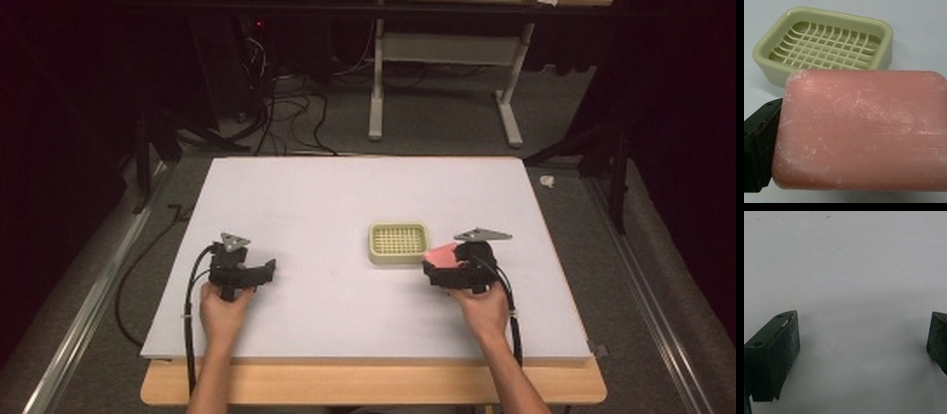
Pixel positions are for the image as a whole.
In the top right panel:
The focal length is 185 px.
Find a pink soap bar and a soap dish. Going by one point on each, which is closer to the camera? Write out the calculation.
Pink soap bar: pixel (868, 127), depth ≈ 7.0 cm
Soap dish: pixel (823, 40), depth ≈ 19.3 cm
Depths: 7.0 < 19.3
Answer: pink soap bar
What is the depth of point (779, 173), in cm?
6.5
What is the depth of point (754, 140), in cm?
6.5
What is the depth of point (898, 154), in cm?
6.6
